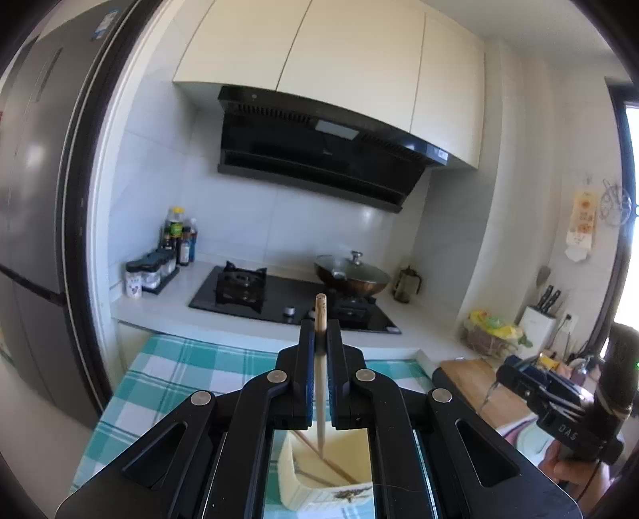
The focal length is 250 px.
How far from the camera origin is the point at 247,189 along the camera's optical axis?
107.4cm

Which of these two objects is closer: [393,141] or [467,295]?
[393,141]

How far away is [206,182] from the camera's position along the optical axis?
1023 millimetres

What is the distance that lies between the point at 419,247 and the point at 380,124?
28.03 inches

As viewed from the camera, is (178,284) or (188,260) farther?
(188,260)

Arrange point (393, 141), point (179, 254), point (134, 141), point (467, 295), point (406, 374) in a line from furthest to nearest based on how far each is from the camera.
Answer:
1. point (179, 254)
2. point (467, 295)
3. point (393, 141)
4. point (406, 374)
5. point (134, 141)

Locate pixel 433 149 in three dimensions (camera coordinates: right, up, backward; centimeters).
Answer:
(44.6, 44.4, -80.3)

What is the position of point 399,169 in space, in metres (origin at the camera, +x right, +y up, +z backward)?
(0.362, 0.416, -0.985)

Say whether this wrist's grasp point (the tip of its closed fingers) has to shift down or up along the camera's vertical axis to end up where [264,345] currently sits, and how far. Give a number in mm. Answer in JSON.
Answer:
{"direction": "down", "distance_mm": 193}

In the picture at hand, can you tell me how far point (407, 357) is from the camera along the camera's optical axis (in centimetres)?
76.9

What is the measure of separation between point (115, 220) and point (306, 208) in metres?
0.829

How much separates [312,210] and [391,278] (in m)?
0.569

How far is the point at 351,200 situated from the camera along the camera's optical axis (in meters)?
1.102

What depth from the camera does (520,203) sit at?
77.6cm

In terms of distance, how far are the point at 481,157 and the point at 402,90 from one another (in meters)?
0.454

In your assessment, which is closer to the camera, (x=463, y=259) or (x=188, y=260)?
(x=463, y=259)

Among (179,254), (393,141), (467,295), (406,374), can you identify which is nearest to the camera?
(406,374)

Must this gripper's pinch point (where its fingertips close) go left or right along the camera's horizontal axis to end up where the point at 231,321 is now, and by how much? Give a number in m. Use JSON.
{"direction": "left", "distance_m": 0.252}

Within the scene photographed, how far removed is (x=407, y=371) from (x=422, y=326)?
30.7cm

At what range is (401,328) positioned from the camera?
0.901m

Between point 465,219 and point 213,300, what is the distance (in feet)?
3.447

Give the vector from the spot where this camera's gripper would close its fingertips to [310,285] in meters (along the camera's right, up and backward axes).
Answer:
(-0.029, -0.063, -1.002)

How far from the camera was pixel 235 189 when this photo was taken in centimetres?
106.2

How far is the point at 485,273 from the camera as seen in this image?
856 mm

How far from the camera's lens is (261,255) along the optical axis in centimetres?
117.0

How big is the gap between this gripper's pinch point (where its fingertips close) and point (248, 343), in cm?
58.4

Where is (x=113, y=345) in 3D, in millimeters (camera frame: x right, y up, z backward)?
(-642, -256, -547)
